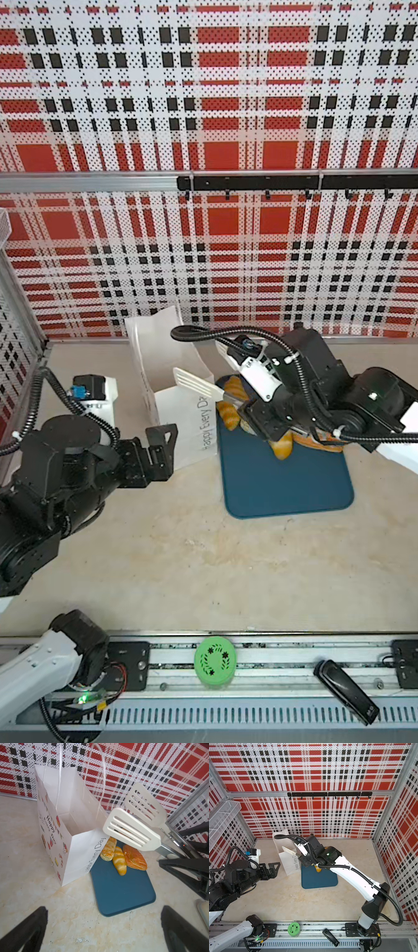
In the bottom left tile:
[request] Is the dark-teal tray at column 122, row 893 leftward or rightward of the gripper?
Options: left | right
[reply] right
[request] What's the lateral misalignment of the white paper bag at column 79, row 844 relative to the jaws?
Options: 4.9 cm to the right | 4.9 cm to the left
[reply] 4.9 cm to the left
[request] Compared with the jaws, is the striped loaf at column 119, row 860 on the left or the right?
Options: left | right
[reply] right
